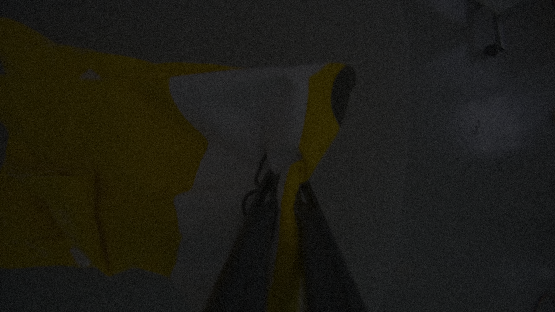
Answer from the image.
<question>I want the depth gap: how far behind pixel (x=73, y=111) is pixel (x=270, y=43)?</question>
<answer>Roughly 8.3 centimetres</answer>
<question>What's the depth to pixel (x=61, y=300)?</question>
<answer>Roughly 14.5 centimetres</answer>
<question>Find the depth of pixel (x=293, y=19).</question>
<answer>Roughly 22.8 centimetres</answer>
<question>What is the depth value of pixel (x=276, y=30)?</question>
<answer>Roughly 21.7 centimetres</answer>
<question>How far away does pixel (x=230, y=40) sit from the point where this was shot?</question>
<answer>Roughly 19.7 centimetres</answer>
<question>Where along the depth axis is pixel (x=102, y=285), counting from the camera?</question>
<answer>Roughly 15.4 centimetres</answer>
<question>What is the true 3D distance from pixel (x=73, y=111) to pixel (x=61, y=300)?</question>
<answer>Roughly 13.8 centimetres</answer>
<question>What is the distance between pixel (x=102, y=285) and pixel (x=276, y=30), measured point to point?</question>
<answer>Roughly 26.8 centimetres</answer>
